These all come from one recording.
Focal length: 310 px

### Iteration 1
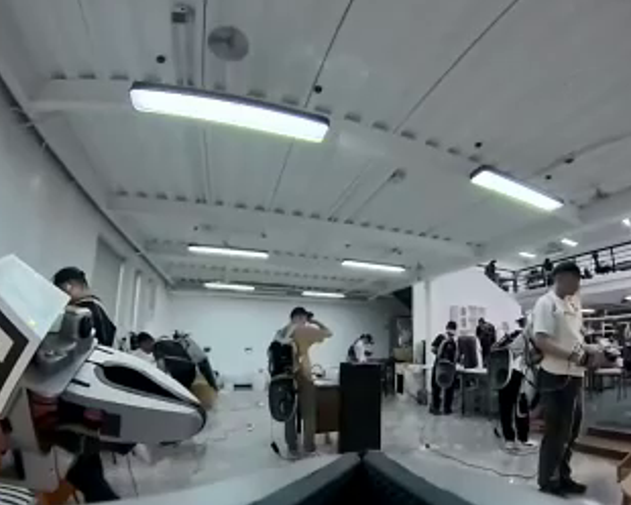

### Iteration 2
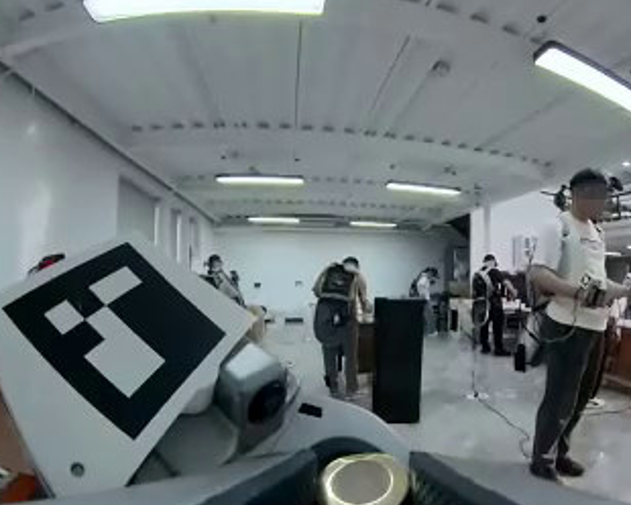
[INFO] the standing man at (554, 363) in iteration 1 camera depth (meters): 1.6
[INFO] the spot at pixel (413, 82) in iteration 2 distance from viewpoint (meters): 2.5
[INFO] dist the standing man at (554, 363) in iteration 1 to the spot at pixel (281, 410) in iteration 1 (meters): 2.7
